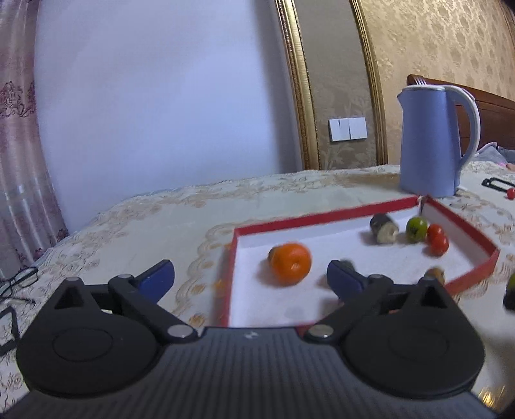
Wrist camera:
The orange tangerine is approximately 4.6 centimetres in width.
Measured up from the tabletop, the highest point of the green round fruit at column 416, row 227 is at 3.5 centimetres.
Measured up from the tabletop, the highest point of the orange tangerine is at 4.4 centimetres.
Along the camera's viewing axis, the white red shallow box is 25.2 centimetres out.
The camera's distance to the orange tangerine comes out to 24.8 centimetres.
